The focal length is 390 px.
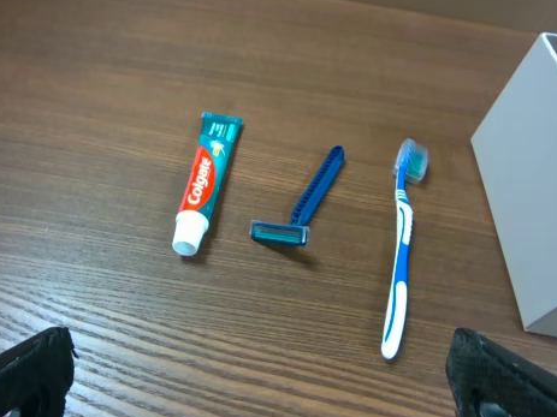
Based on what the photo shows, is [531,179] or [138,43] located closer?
[531,179]

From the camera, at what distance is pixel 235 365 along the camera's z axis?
21.1 centimetres

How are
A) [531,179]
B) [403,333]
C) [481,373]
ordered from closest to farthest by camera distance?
[481,373]
[403,333]
[531,179]

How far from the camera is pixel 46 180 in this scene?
0.28 meters

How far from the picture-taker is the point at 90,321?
0.22 metres

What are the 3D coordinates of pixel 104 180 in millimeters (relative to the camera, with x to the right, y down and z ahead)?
(-129, -21, 284)

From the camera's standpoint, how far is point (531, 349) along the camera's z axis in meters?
0.24

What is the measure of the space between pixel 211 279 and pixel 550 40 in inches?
11.61

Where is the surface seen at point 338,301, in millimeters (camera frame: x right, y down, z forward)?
(37, 57, 244)

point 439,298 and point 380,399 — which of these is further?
point 439,298

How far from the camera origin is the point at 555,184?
23.6cm

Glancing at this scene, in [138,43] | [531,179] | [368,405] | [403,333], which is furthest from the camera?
[138,43]

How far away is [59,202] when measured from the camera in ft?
0.87

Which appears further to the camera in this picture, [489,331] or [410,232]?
[410,232]

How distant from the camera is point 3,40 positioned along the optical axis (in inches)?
15.24

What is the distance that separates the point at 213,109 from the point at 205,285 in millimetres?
177

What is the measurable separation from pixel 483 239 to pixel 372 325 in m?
0.12

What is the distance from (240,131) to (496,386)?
288 millimetres

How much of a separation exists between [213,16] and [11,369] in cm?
48.0

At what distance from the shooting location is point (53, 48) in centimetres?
38.8

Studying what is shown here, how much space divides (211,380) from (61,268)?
0.12m

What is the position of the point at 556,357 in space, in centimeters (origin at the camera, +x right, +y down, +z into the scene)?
(16.6, 8.9, 23.7)

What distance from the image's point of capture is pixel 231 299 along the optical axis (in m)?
0.24
